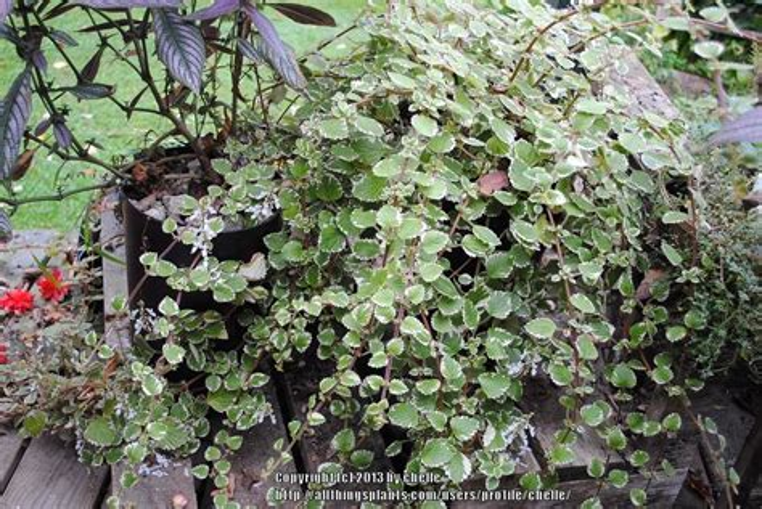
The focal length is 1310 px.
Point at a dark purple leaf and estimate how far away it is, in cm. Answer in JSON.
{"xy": [180, 47], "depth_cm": 198.3}
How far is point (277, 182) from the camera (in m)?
2.161
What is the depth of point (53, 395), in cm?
209.5
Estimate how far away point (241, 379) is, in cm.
209.7
